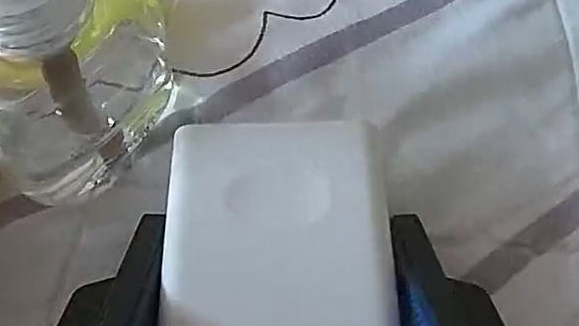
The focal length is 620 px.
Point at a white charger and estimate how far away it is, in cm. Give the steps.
Position in the image: (278, 304)
Endpoints: (160, 305), (396, 299)
Size in the image = √((396 - 160)² + (305 - 299)²) = 236 px
Real size ≈ 3.8 cm
Depth = focal length × real size / size in the image = 620 × 3.8 / 236 = 10.0 cm
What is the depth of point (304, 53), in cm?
15.2
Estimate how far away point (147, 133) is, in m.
0.138
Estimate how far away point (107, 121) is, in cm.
13.0
